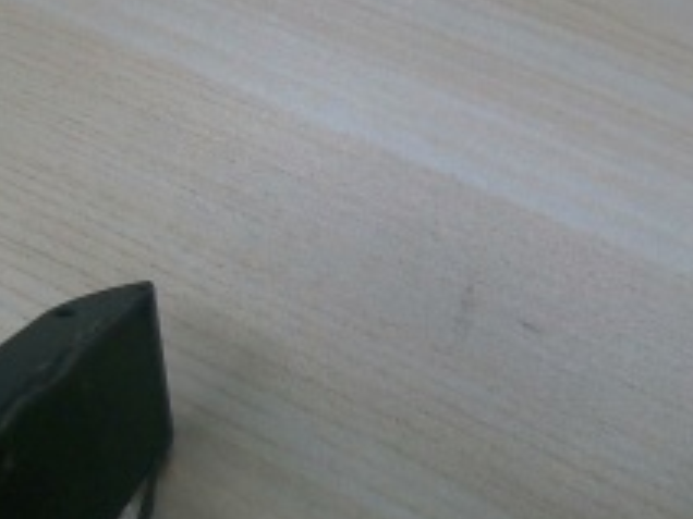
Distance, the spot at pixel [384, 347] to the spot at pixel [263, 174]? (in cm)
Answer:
3.6 centimetres
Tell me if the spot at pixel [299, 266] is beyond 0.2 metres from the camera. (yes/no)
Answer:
No
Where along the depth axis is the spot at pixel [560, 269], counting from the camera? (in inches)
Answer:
4.0 inches
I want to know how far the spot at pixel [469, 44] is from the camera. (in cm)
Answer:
12.5 centimetres
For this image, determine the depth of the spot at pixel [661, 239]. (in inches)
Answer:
4.0 inches
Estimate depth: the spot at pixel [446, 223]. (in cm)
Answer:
10.7 centimetres
